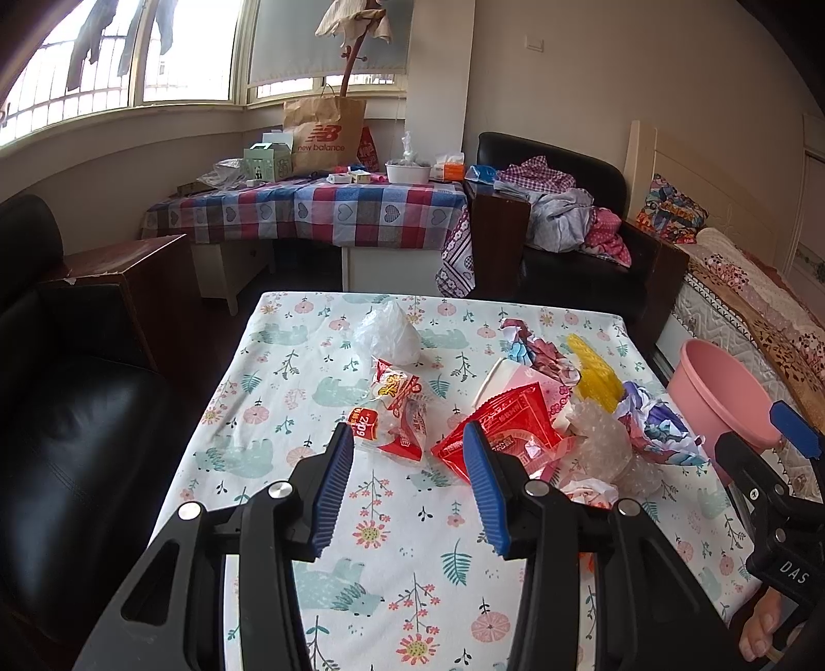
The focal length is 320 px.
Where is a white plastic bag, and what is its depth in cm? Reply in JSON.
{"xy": [385, 334], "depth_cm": 29.0}
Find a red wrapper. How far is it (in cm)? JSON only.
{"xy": [514, 420], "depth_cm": 22.9}
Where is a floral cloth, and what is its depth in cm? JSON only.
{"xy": [411, 586], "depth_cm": 15.4}
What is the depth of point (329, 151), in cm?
110.9
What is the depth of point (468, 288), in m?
1.009
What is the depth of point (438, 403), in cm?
28.3
